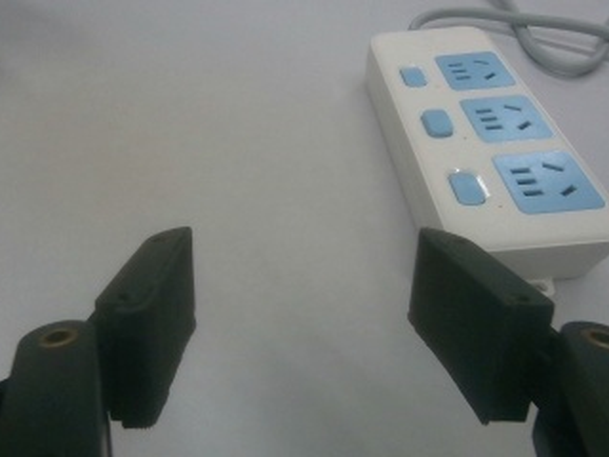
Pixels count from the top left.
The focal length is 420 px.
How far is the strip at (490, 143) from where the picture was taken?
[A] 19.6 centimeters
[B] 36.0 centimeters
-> A
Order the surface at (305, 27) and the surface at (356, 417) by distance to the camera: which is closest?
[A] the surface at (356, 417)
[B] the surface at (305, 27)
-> A
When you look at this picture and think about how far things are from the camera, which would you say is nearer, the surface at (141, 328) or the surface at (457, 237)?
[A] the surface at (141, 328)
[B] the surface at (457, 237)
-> A
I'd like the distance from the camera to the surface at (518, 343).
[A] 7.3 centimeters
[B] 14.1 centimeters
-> A
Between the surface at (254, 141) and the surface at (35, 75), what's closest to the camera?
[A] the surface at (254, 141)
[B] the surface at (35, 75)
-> A
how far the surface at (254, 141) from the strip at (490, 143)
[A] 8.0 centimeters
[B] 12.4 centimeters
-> B
